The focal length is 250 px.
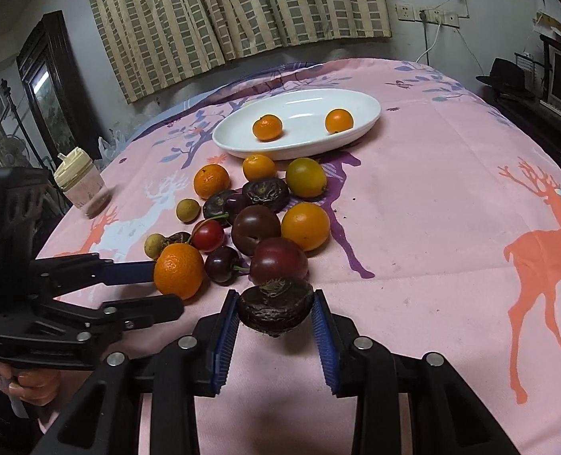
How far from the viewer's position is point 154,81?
3.349 feet

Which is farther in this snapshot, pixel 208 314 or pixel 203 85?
pixel 203 85

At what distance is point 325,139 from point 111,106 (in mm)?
1664

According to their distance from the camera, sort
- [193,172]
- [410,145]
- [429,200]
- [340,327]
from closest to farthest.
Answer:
[340,327], [429,200], [410,145], [193,172]

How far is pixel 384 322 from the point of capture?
135 mm

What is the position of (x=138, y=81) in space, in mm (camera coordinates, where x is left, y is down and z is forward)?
(784, -826, 1027)

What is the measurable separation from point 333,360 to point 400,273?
10.7cm

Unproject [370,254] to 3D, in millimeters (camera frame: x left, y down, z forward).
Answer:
(-67, 20, 175)

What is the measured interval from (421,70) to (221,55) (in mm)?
803

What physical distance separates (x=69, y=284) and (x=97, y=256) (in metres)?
0.045

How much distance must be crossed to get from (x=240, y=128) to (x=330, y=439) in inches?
16.89

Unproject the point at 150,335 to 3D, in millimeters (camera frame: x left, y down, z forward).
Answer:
(106, 87, 166)

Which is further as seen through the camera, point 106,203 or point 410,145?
point 106,203

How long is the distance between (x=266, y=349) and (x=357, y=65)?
2.445 feet

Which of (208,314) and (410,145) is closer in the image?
(208,314)

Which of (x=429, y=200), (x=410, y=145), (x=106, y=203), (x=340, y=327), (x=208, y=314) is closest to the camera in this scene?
(x=340, y=327)

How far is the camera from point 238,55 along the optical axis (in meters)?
0.918

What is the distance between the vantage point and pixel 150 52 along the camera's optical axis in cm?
91.3

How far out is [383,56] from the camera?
0.889 metres

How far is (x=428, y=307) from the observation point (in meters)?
0.131

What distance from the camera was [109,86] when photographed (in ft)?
3.580

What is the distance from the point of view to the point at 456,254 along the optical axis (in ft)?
0.492

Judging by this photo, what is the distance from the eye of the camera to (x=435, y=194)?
0.196 metres
